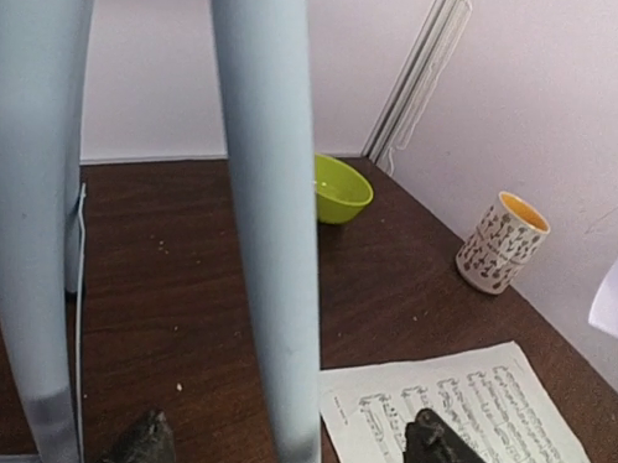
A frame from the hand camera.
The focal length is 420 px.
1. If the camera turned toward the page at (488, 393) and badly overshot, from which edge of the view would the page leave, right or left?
left
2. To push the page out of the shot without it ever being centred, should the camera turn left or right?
left
